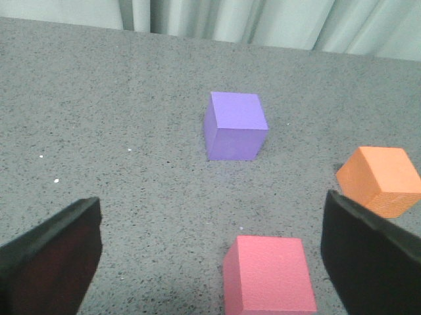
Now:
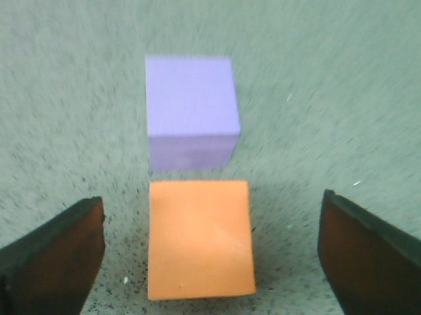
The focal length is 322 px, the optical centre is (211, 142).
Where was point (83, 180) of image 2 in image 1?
[168, 162]
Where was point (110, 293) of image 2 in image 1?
[193, 221]
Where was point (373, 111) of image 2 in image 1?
[342, 134]
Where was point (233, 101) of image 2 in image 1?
[261, 113]
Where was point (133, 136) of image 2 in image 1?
[195, 141]
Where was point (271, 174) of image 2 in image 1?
[282, 165]
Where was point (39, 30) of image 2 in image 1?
[130, 81]
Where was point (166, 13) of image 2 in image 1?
[207, 75]
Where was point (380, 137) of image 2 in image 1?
[347, 148]
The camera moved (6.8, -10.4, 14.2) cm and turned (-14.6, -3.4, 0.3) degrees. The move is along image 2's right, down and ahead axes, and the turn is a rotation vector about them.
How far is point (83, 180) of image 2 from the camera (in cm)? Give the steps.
Match in image 1: (168, 162)
Lens distortion: small
Without the rotation = (168, 162) rotated by (14.6, 3.4, -0.3) degrees = (187, 79)
Shift in x = 187 - 83 = 104 px
Pixels from centre = 187 - 211 = -24 px
Depth = (focal length × move right - pixels from centre × move ahead) / shift = (322 × 6.8 - (-24) × 14.2) / 104 = (2189.6 - (-340.8)) / 104 = 2530.4 / 104 = 24.3 cm
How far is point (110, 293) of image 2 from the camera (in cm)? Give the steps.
Match in image 1: (193, 221)
Lens distortion: small
Without the rotation = (193, 221) rotated by (14.6, 3.4, -0.3) degrees = (213, 137)
Shift in y = 137 - 293 = -156 px
Pixels from centre = 137 - 142 = -5 px
Depth = (focal length × move down - pixels from centre × move ahead) / shift = (322 × (-10.4) - (-5) × 14.2) / (-156) = (-3348.8 - (-71)) / (-156) = -3277.8 / (-156) = 21.0 cm
